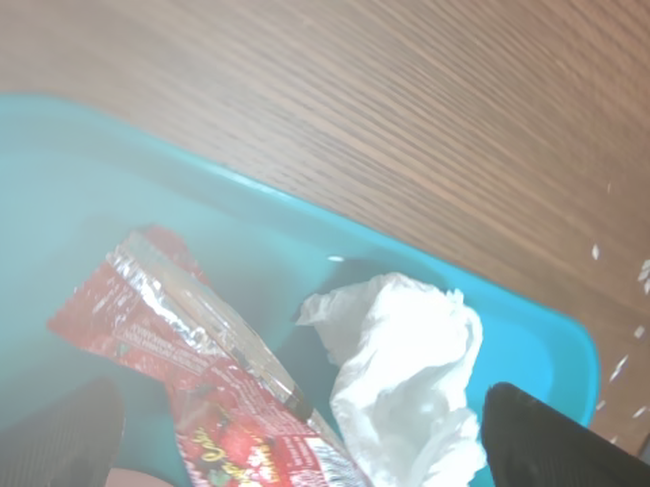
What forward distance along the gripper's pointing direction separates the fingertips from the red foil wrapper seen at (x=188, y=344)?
2.3 cm.
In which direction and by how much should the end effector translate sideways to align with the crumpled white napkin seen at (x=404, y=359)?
3.6 cm to the right.
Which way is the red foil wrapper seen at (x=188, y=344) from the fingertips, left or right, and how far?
3.0 cm to the left.
